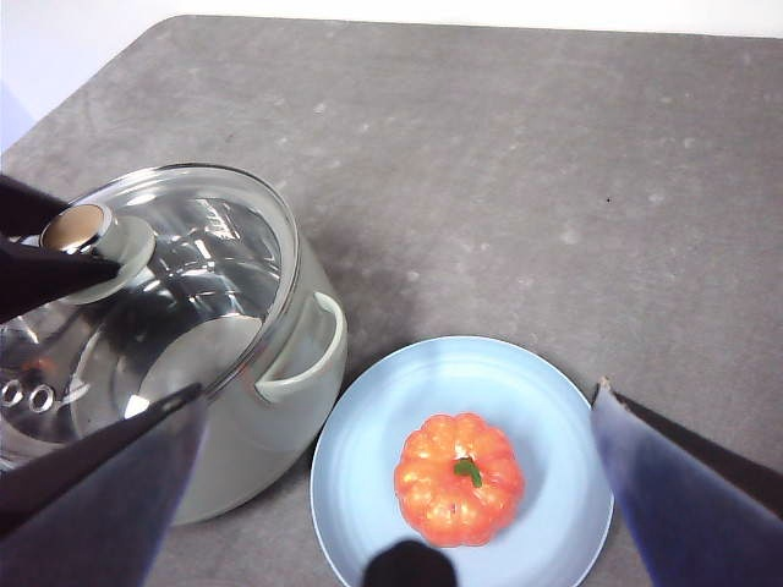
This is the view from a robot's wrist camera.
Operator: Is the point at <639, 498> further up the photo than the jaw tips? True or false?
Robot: False.
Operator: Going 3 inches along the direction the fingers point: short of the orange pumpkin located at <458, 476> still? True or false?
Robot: True
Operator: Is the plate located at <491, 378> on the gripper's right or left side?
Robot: That's right.
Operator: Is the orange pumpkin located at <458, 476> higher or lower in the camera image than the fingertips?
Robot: The orange pumpkin located at <458, 476> is lower in the camera image.
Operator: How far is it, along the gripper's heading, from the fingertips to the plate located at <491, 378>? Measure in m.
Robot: About 0.251 meters, forward only.
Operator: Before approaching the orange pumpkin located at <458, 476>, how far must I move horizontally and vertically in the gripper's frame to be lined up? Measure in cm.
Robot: Go 3.4 centimeters to the right and 14.9 centimeters down.
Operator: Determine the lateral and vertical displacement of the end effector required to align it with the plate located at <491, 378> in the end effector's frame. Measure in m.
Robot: In the gripper frame, pointing the fingers straight at the plate located at <491, 378> calls for a shift of 0.069 meters to the right and 0.140 meters down.
